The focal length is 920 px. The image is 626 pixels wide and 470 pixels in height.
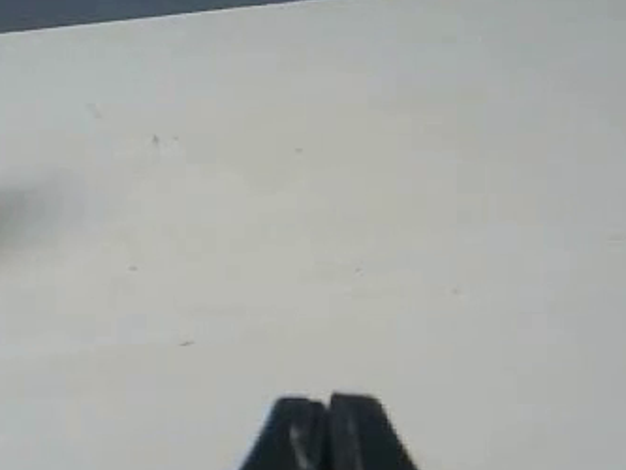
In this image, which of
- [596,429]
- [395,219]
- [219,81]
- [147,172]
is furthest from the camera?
[219,81]

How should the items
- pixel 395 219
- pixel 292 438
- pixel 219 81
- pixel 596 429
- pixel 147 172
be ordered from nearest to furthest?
pixel 292 438, pixel 596 429, pixel 395 219, pixel 147 172, pixel 219 81

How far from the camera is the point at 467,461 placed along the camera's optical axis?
32.3cm

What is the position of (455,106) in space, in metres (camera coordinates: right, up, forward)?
(0.080, 0.072, 0.514)

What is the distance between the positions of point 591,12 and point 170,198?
0.303 meters

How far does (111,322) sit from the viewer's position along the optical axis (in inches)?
15.80

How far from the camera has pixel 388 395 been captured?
35.0 cm

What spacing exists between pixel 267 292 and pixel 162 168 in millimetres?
124

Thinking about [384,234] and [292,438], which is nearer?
[292,438]

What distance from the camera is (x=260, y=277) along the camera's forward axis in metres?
0.415

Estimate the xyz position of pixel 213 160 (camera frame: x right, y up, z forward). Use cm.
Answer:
(-5.3, 4.0, 49.7)

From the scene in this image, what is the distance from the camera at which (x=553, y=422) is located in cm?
33.2

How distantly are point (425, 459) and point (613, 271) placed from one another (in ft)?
0.419

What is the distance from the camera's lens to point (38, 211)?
1.561ft

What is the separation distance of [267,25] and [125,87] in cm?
11.2

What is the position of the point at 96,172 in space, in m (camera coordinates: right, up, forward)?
(-0.116, 0.034, 0.499)

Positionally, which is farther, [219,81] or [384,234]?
[219,81]

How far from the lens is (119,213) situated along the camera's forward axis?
46.6 centimetres

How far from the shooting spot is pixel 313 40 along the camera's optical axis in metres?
0.600

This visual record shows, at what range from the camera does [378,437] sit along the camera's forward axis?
0.332 feet

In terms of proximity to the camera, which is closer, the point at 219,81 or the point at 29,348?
the point at 29,348

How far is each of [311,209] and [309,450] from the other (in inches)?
13.96

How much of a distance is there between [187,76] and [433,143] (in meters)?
0.176
